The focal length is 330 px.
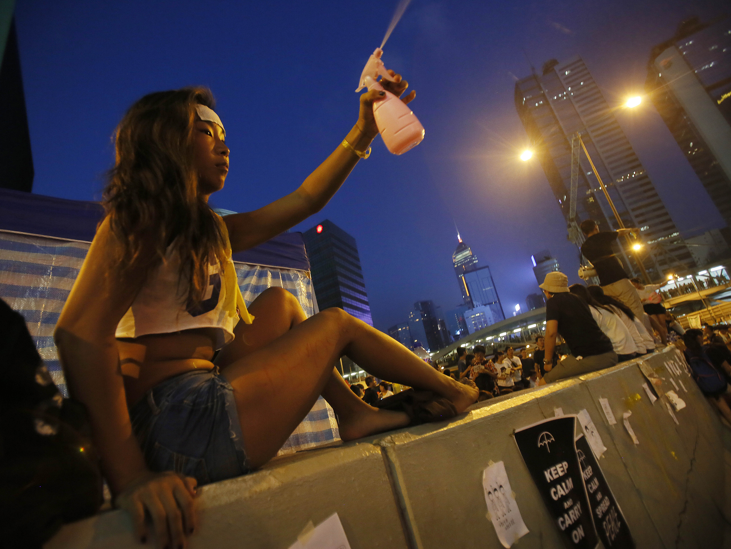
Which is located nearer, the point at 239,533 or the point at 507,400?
the point at 239,533

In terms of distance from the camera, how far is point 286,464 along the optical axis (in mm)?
890

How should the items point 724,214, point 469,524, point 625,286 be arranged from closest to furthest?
point 469,524 < point 625,286 < point 724,214

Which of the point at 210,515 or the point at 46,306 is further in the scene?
the point at 46,306

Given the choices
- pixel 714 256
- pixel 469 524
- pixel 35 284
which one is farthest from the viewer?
pixel 714 256

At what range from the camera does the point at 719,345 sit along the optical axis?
5892mm

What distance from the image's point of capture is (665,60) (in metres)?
45.4

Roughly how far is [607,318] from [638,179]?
84.2 metres

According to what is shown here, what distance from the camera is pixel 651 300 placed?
6593mm

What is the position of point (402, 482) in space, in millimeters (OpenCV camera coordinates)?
(100, 589, 951)

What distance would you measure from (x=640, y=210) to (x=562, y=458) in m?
88.2

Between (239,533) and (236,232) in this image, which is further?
(236,232)

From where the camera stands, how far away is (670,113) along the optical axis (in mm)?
55974

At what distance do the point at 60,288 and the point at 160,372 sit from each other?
2.44m

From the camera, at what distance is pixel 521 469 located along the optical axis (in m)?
1.26

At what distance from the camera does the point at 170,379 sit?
0.96 meters

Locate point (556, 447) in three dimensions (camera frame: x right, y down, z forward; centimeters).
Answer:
(79, 72, 142)

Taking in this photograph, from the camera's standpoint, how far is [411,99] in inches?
65.5

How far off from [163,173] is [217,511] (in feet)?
3.08

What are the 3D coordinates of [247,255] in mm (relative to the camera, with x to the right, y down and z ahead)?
(-1278, -205, 3504)

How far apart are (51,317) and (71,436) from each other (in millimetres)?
2626

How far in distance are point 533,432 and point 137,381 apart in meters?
1.44

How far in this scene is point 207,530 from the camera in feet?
2.23
